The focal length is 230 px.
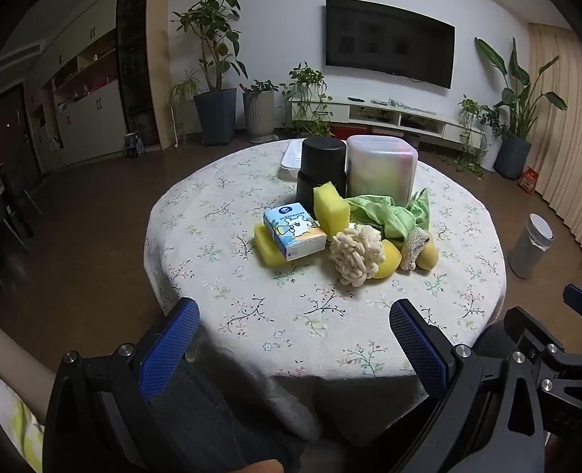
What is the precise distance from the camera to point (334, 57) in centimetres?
166.4

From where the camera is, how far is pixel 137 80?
1.627 metres

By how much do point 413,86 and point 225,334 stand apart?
257.0 centimetres

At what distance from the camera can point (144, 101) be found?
5.904ft

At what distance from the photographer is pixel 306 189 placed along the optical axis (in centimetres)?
35.9

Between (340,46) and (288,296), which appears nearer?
(288,296)

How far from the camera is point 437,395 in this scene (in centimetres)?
5.5

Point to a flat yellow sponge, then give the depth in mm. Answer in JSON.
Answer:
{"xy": [267, 248], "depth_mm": 287}

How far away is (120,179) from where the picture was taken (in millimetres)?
1665

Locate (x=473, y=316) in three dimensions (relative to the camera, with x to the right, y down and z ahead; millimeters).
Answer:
(231, 102, 215)

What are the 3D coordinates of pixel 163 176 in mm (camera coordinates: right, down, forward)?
(-1020, -477, 1616)

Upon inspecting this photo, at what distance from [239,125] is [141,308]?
2.069 meters

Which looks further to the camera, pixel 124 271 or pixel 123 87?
pixel 123 87

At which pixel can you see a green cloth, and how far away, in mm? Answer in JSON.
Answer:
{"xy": [389, 214], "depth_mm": 297}

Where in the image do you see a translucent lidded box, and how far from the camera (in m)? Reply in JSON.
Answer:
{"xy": [381, 169], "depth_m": 0.308}

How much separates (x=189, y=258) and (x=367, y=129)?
85.43 inches

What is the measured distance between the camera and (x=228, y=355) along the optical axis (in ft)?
0.694

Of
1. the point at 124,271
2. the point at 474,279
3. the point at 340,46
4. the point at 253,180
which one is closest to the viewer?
the point at 474,279

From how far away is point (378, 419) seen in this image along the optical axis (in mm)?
190

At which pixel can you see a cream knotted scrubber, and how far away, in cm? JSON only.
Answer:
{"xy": [357, 254], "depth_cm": 23.9}

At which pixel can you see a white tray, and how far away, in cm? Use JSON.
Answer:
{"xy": [291, 158], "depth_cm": 50.8}

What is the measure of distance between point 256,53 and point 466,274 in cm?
235.0

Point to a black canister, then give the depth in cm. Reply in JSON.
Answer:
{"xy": [322, 167], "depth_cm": 33.1}
